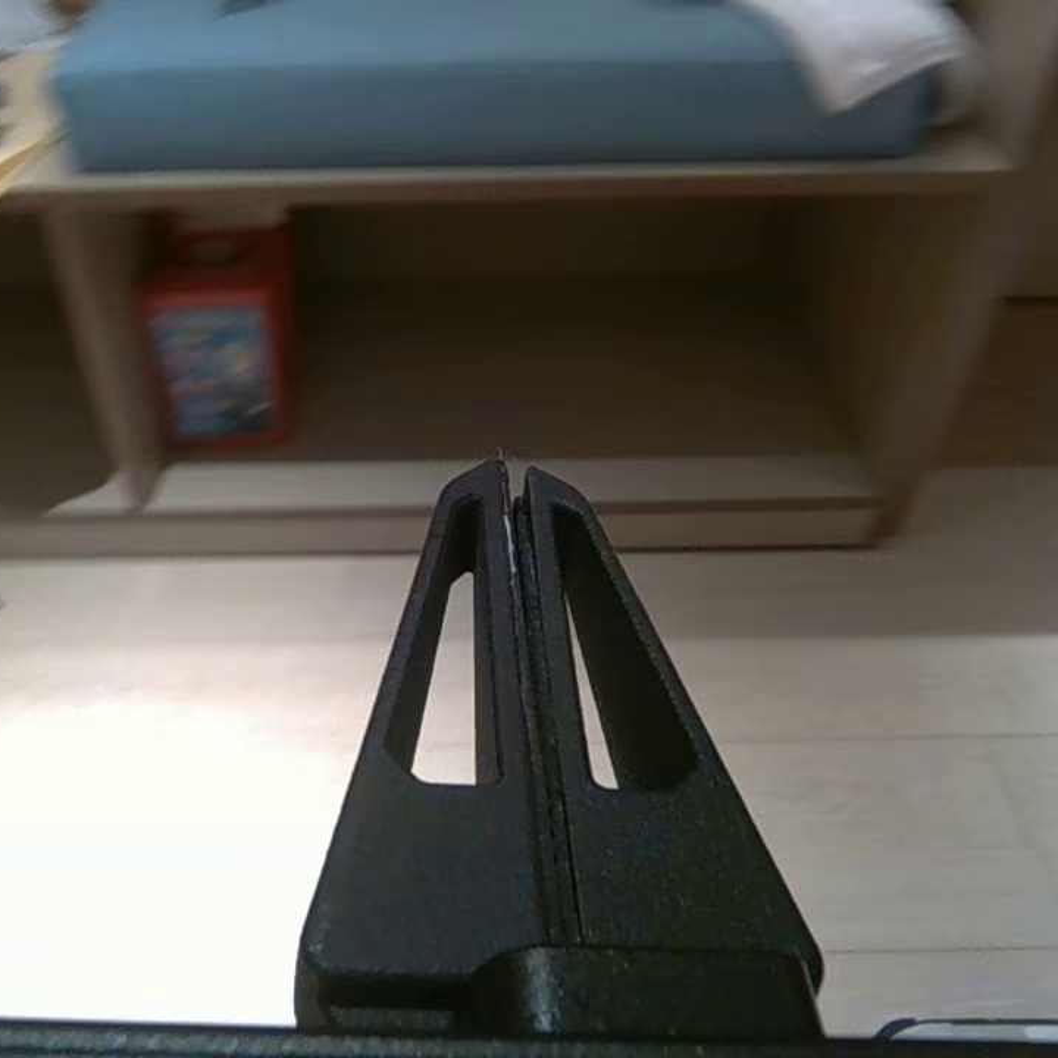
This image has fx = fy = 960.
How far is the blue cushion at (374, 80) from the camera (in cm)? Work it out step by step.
True size ≈ 58.5 cm
Opposite edges: (55, 86), (800, 74)
Apparent size = √((800 − 55)² + (86 − 74)²) = 745 px
Depth = focal length × true size / apparent size = 960 × 58.5 / 745 = 75.4 cm
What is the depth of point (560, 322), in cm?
124.8
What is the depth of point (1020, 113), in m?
0.766
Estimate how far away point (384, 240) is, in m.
1.309
